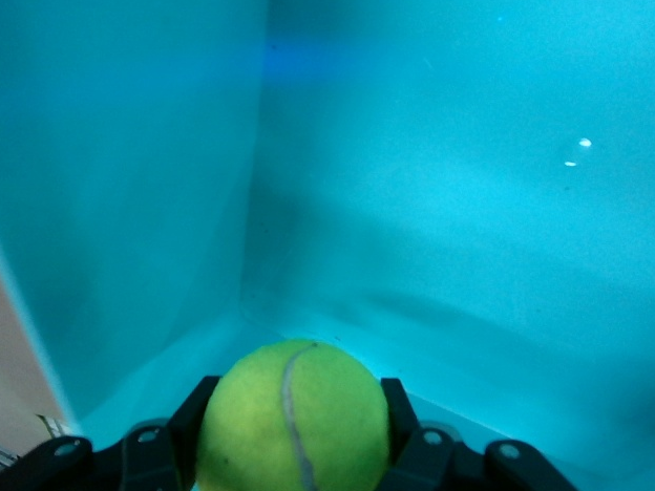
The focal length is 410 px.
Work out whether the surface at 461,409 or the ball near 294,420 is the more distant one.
the surface at 461,409
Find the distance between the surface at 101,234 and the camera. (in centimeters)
11.2 centimeters
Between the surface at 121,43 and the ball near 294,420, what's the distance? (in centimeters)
10.6 centimeters
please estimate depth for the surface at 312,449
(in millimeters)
114 millimeters
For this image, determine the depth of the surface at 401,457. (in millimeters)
101 millimeters
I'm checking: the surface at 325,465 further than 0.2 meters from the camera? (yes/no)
no
